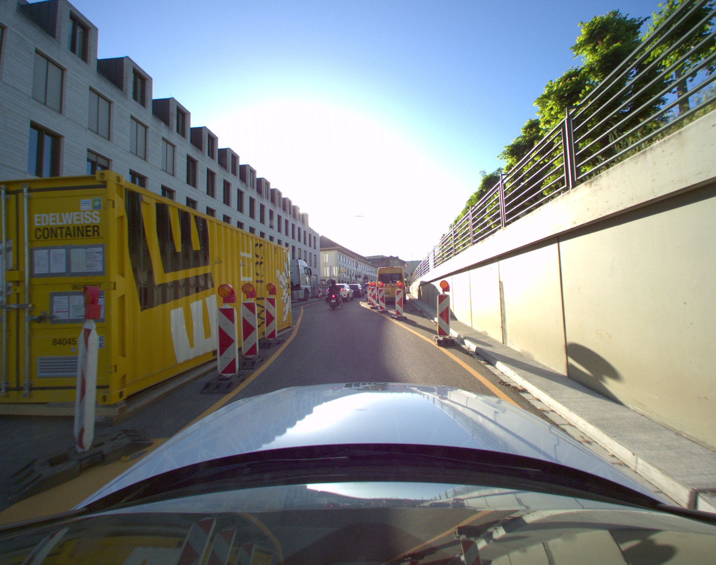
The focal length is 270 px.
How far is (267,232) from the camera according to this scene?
36025mm

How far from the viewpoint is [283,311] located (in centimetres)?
834

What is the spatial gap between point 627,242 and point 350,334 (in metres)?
6.21

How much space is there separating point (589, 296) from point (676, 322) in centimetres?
99

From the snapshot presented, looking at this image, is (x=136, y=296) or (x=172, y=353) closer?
(x=136, y=296)

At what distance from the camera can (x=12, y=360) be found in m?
3.17

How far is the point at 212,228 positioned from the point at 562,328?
5.94m

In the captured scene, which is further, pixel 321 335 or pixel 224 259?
pixel 321 335

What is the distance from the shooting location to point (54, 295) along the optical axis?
3.20 meters

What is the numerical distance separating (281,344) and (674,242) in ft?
21.8

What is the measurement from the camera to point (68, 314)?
3.17 metres

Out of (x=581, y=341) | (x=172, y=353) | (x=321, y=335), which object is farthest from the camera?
(x=321, y=335)

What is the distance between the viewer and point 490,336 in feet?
21.1

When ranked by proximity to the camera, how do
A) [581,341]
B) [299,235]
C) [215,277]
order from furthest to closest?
1. [299,235]
2. [215,277]
3. [581,341]

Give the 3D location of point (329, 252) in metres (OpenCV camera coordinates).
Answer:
(-8.66, -7.32, 68.54)

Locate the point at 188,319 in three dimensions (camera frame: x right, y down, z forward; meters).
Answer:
(-2.76, 0.60, 4.23)

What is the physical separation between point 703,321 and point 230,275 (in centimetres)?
631

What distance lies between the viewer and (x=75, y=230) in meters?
3.17

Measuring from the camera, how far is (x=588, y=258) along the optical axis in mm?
3317

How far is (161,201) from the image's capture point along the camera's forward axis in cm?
377

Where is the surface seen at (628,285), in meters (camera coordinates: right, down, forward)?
(2.77, 0.05, 2.80)

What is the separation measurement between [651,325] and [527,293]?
2.16 metres

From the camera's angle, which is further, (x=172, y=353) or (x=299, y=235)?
(x=299, y=235)
